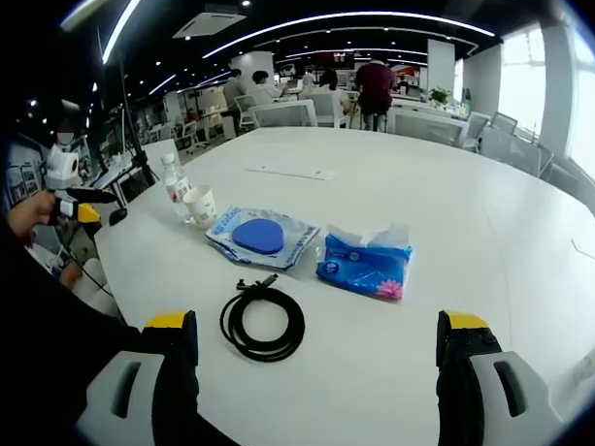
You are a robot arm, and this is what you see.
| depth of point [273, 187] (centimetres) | 57 |
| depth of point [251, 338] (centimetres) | 24 |
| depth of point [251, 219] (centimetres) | 44 |
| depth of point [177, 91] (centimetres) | 429 |
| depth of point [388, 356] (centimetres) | 20 |
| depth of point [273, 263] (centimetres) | 35 |
